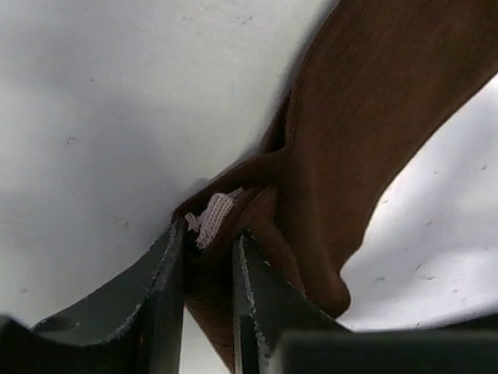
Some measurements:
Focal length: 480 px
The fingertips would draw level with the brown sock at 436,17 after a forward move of 0.076 m.
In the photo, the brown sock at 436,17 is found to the right of the gripper.
